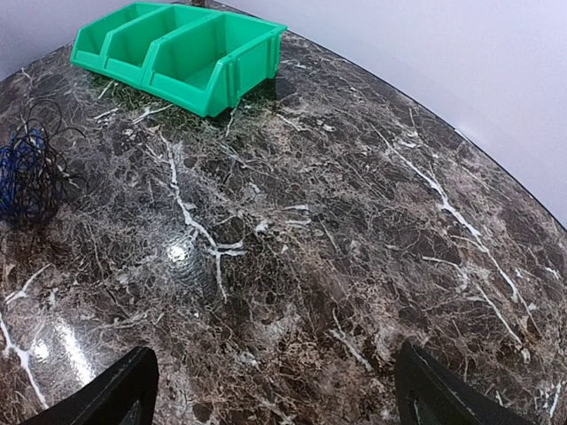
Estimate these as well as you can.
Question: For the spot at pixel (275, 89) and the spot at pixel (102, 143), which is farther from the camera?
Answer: the spot at pixel (275, 89)

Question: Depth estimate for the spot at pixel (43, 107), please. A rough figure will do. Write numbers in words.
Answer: thirty-nine centimetres

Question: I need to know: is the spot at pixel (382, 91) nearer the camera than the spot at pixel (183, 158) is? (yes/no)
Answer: no

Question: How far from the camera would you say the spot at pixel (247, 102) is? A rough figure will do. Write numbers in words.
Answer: thirty-nine centimetres

